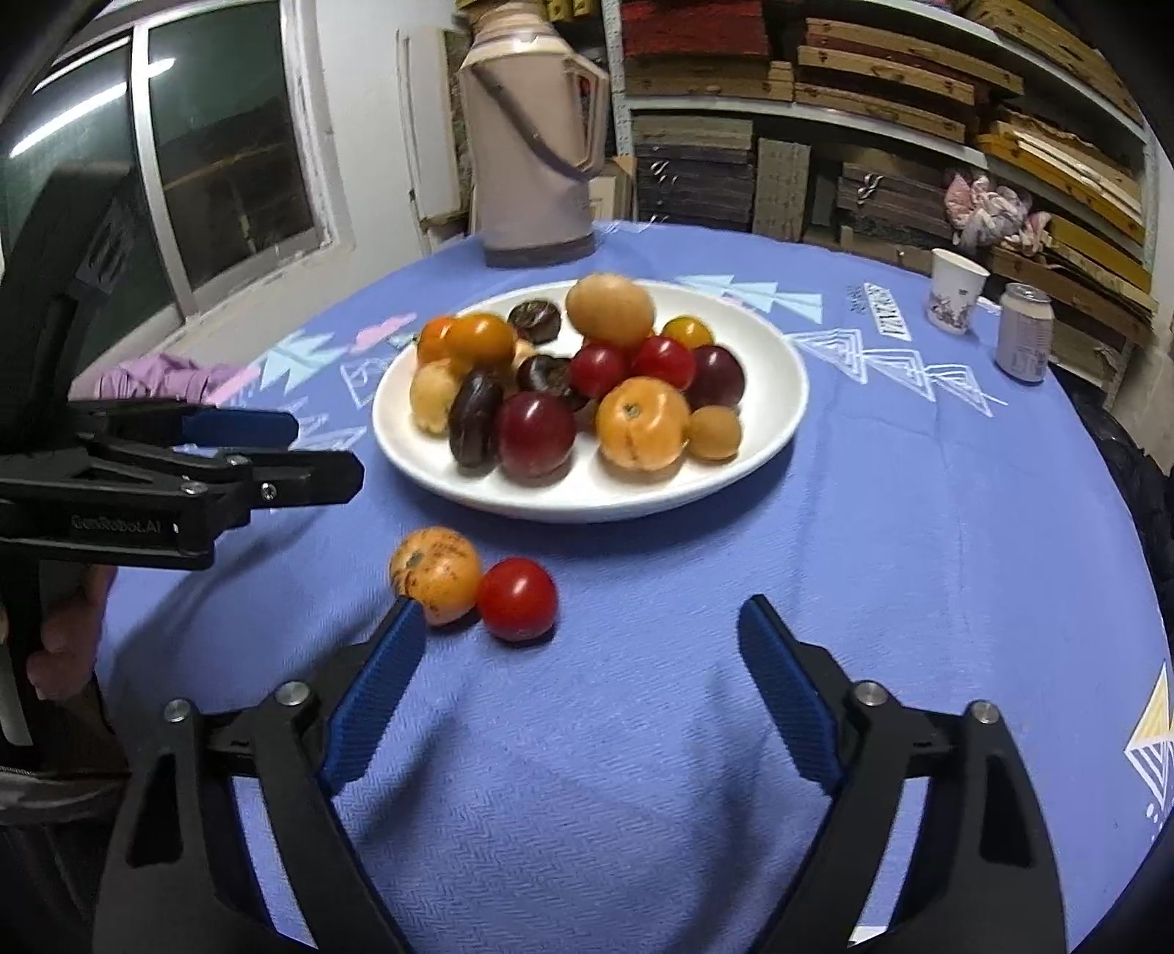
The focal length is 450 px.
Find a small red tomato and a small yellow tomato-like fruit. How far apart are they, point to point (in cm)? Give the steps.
Small red tomato: at (515, 594), depth ≈ 15.4 cm
Small yellow tomato-like fruit: at (434, 568), depth ≈ 15.9 cm
Difference across the image ≈ 3.2 cm
Depth difference = 15.9 - 15.4 = 0.5 cm
Total distance = sqrt(difference across the image^2 + depth difference^2) = sqrt(3.2^2 + 0.5^2) = 3.2 cm
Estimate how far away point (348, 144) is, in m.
1.003
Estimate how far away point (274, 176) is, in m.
0.942
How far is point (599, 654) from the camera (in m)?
0.160
